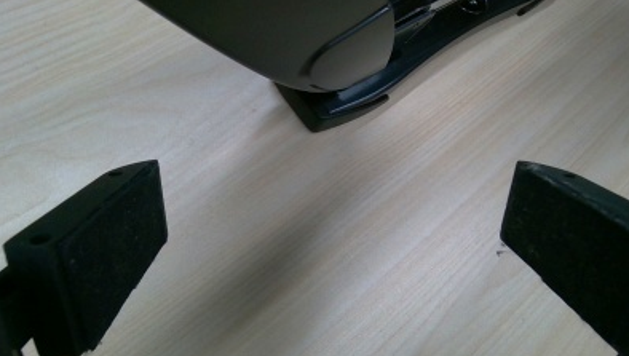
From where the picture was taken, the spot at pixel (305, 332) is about 15.6 centimeters away.
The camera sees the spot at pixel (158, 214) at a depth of 8.8 centimeters.
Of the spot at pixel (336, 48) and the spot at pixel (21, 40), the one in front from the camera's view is the spot at pixel (336, 48).
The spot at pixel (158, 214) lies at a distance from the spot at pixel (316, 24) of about 6.6 centimeters.
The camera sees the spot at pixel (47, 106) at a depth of 16.5 centimeters.
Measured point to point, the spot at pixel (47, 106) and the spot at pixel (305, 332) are 16.5 centimeters apart.
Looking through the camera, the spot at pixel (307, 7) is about 8.7 centimeters away.
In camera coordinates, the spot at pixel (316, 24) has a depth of 9.5 centimeters.
